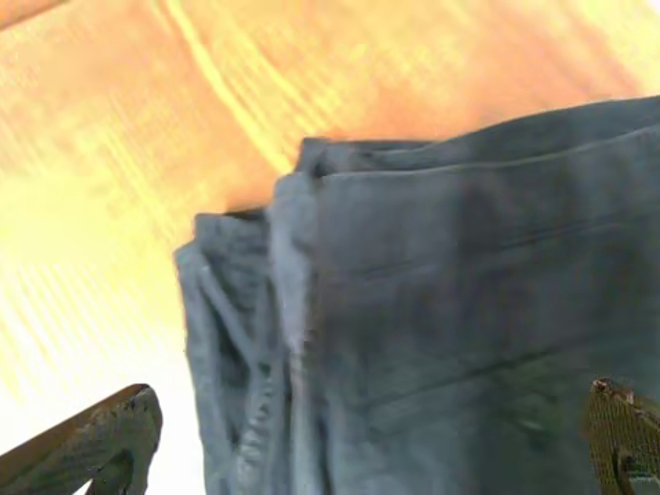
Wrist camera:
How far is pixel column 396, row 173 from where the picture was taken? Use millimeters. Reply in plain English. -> The estimated depth of pixel column 396, row 173 from the camera is 274 millimeters.
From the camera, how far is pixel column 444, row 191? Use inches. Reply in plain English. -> In camera coordinates, pixel column 444, row 191 has a depth of 10.8 inches.
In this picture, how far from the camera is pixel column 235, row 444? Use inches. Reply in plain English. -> Seen from the camera, pixel column 235, row 444 lies at a depth of 9.4 inches.
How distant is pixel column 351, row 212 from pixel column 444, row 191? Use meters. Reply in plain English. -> As the crow flies, pixel column 444, row 191 to pixel column 351, row 212 is 0.061 meters.
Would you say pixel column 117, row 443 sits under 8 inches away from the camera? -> Yes.
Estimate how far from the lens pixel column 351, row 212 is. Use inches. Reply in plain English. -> Looking through the camera, pixel column 351, row 212 is about 10.4 inches away.
